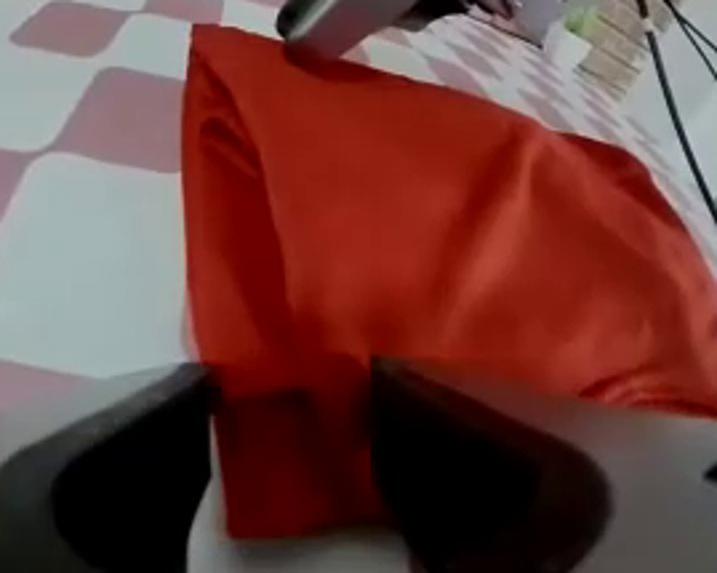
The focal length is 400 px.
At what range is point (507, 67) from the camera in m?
0.50

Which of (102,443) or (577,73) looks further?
(577,73)

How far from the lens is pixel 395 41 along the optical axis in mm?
383

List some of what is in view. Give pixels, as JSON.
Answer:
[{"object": "red cloth", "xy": [446, 238]}]

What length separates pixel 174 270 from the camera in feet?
0.44

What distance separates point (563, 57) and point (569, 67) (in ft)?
0.10

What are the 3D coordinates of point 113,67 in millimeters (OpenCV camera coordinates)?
(-139, -119, 177)

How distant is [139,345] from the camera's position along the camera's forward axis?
0.12 m

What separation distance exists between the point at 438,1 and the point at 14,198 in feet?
0.76

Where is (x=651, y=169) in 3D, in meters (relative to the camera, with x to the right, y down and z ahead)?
(0.413, -0.137, 0.500)

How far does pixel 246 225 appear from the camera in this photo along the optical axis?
0.432 feet

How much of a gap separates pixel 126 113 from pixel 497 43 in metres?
0.63

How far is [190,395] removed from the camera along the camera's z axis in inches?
3.33

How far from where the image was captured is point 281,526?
0.12 m

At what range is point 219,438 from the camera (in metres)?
0.11

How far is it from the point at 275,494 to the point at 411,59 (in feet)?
1.26

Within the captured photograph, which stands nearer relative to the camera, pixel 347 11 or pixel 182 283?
pixel 182 283
